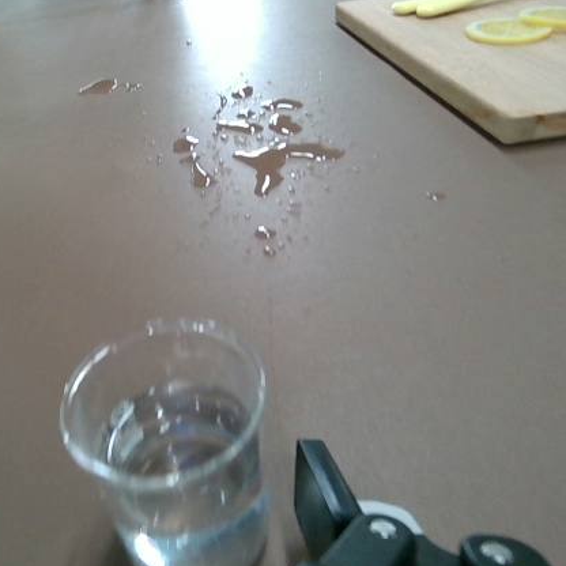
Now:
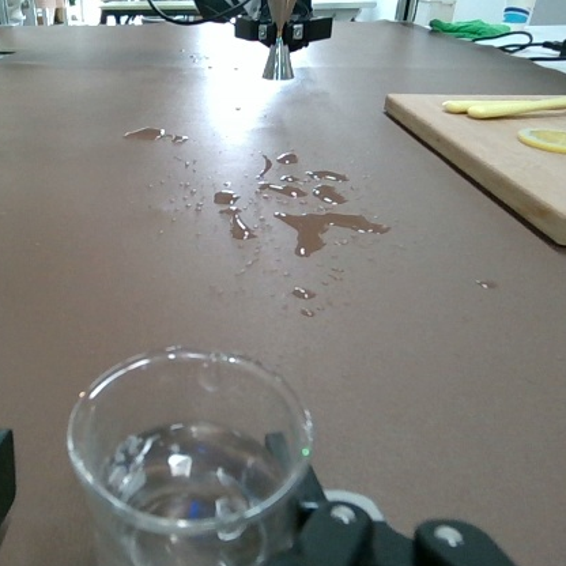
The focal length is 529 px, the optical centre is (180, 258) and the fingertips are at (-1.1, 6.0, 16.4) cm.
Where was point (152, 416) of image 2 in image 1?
[134, 385]
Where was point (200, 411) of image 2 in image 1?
[176, 372]
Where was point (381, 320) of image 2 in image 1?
[338, 248]
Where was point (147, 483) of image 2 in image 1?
[141, 438]
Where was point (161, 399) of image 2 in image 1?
[140, 369]
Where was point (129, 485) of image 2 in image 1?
[123, 446]
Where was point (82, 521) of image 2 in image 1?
[84, 499]
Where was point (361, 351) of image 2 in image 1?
[320, 283]
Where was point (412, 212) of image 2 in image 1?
[365, 131]
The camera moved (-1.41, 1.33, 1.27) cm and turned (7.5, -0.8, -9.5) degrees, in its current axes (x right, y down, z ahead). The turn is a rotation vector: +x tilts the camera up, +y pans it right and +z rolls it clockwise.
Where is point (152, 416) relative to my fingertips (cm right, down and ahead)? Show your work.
Same point in image 1: (134, 385)
Lens distortion: small
Without the rotation = (134, 385) rotated by (-7.5, 0.8, 9.5) degrees = (113, 451)
Parallax in x = 113 - 152 = -39 px
Pixels from centre = 113 - 180 = -67 px
Depth = (focal length * move right - pixels from centre * move ahead) / parallax = (529 * (-1.41) - (-67) * 1.27) / (-39) = (-745.89 - (-85.09)) / (-39) = -660.8 / (-39) = 16.9 cm
Right of the camera = (x - centre x) * depth / focal length = (152 - 180) * 16.9 / 529 = -0.9 cm
Down from the camera = (y - centre y) * depth / focal length = (416 - 258) * 16.9 / 529 = 5.0 cm
Offset = (right, down, depth) - fingertips = (-0.9, 5.0, 16.9) - (-1.1, 6.0, 16.4) = (0.2, -1.0, 0.5) cm
Between the fingers? maybe
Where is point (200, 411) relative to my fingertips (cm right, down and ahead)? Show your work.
Same point in image 1: (176, 372)
Lens distortion: small
Without the rotation = (176, 372) rotated by (-7.5, 0.8, 9.5) degrees = (158, 445)
Parallax in x = 158 - 200 = -42 px
Pixels from centre = 158 - 180 = -22 px
Depth = (focal length * move right - pixels from centre * move ahead) / parallax = (529 * (-1.41) - (-22) * 1.27) / (-42) = (-745.89 - (-27.94)) / (-42) = -717.95 / (-42) = 17.1 cm
Right of the camera = (x - centre x) * depth / focal length = (200 - 180) * 17.1 / 529 = 0.6 cm
Down from the camera = (y - centre y) * depth / focal length = (411 - 258) * 17.1 / 529 = 4.9 cm
Offset = (right, down, depth) - fingertips = (0.6, 4.9, 17.1) - (-1.1, 6.0, 16.4) = (1.7, -1.1, 0.7) cm
Between the fingers? maybe
